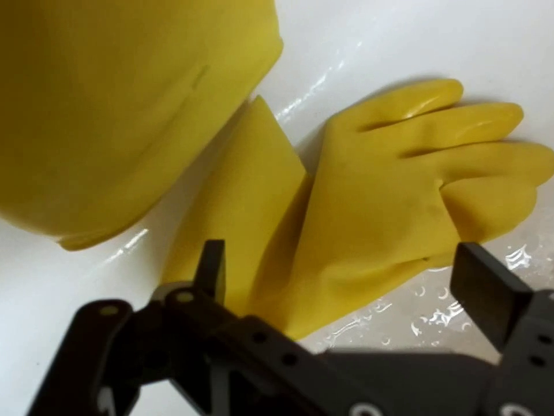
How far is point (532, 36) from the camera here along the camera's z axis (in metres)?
0.256

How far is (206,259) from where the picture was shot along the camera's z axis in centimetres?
13.8

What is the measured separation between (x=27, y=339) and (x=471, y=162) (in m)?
0.260

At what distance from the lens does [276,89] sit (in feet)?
0.769

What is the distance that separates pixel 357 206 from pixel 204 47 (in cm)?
10.7

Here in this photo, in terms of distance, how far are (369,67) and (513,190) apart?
0.330ft

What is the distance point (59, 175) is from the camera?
120 millimetres

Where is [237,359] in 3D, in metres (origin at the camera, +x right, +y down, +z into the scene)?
(-0.008, 0.031, 0.086)

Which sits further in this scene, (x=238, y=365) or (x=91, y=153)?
(x=91, y=153)

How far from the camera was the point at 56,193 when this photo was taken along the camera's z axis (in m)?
0.123

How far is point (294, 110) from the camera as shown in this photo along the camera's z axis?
23.8 centimetres

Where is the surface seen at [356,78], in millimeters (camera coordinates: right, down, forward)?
(45, -73, 242)

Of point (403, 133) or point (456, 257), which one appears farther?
point (403, 133)

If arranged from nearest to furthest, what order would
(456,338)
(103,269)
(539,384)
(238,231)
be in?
1. (539,384)
2. (238,231)
3. (103,269)
4. (456,338)

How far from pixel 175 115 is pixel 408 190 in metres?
0.122

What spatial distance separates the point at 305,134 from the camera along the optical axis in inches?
9.46

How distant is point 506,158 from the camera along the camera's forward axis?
235mm

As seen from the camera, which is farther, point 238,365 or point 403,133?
point 403,133

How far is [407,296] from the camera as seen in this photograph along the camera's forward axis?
0.253m

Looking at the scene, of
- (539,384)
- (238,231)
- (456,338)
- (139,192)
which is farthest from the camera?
(456,338)

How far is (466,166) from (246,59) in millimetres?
134

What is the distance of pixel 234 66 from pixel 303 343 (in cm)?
16.1

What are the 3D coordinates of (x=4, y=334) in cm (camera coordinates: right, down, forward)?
(-15.0, 6.9, 22.5)
